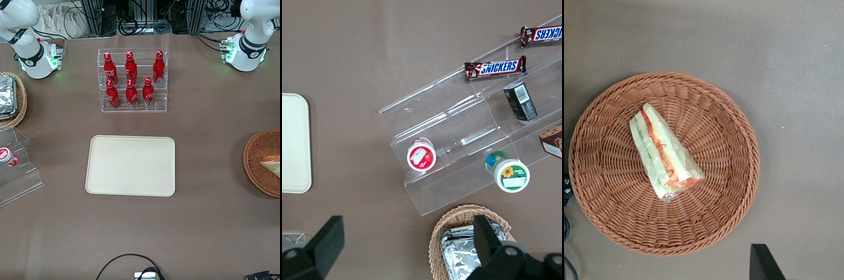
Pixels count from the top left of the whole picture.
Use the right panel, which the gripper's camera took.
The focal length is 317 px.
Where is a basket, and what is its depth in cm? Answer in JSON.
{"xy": [604, 216], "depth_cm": 51.5}
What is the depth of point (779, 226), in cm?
56.1
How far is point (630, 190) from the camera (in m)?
0.536
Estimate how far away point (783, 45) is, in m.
0.491
